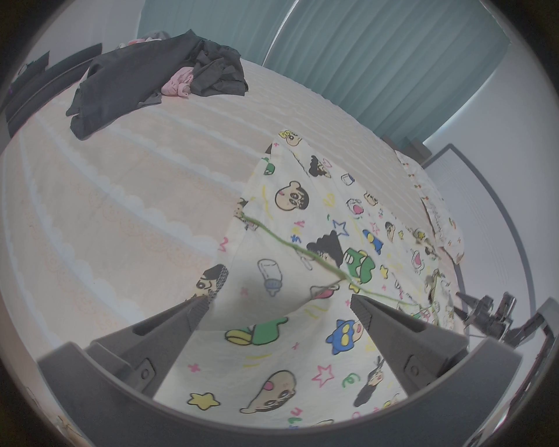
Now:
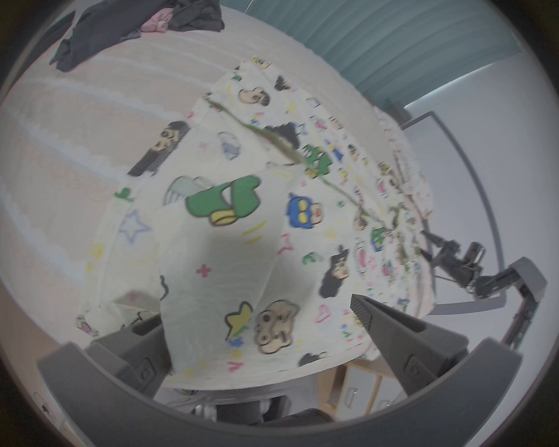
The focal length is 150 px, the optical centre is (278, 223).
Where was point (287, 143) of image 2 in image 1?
[331, 260]
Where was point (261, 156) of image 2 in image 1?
[305, 280]
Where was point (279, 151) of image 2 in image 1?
[322, 268]
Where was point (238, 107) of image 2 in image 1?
[275, 218]
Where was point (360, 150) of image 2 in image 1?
[395, 224]
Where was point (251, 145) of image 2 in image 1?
[292, 269]
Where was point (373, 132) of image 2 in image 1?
[400, 185]
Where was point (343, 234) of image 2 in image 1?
hidden
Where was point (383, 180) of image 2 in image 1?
[419, 251]
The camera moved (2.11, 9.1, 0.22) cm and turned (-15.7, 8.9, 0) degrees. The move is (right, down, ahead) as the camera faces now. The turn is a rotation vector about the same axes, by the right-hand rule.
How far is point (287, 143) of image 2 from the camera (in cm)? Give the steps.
Match in image 1: (331, 260)
Lens distortion: too large to triangulate
Depth by eye: about 16.6 cm
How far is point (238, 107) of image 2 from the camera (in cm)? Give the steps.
Match in image 1: (275, 218)
Lens distortion: too large to triangulate
Depth by eye: about 14.8 cm
